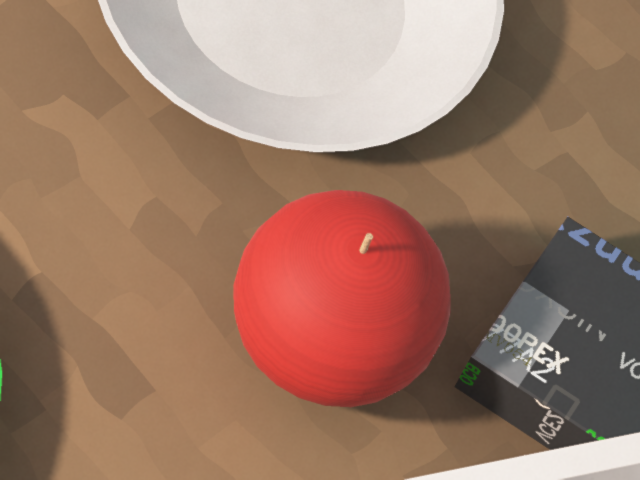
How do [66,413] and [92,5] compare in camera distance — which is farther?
[92,5]

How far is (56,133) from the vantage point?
962 mm

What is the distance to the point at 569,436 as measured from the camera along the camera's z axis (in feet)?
3.027

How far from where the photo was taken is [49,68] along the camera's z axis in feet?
3.198

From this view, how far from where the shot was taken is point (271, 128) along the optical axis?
3.150 ft

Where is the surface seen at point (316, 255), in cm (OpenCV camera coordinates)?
(-0.1, 0.5, 87.8)

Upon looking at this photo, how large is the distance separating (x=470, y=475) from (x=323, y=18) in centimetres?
31.5

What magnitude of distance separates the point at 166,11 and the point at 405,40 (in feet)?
0.313

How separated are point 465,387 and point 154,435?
4.60 inches

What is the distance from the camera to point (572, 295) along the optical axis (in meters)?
0.940

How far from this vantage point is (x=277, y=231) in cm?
89.0

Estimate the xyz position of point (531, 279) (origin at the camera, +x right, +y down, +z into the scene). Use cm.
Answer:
(7.8, 1.5, 94.0)

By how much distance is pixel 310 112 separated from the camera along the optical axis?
978 millimetres

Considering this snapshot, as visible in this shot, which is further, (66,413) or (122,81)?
(122,81)

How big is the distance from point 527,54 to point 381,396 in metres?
0.189

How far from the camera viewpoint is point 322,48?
3.278ft

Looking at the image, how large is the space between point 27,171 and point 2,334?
0.069 m

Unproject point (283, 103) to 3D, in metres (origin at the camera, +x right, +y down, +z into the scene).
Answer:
(-0.014, -0.052, 0.980)

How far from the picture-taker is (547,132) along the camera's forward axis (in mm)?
1006

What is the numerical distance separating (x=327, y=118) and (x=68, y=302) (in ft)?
0.413
